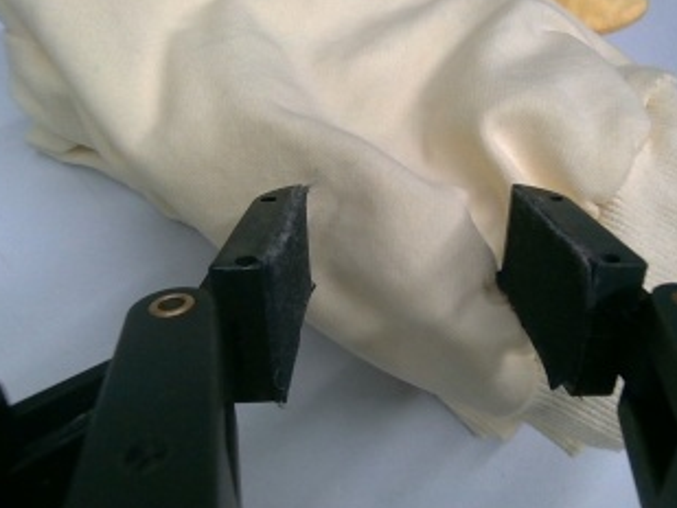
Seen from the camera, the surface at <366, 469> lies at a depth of 0.140m.
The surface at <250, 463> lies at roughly 0.136m from the camera.
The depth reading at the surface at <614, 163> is 0.109m.
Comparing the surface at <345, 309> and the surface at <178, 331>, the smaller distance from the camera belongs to the surface at <178, 331>.
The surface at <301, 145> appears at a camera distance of 0.113m.
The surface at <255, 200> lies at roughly 0.105m from the camera.
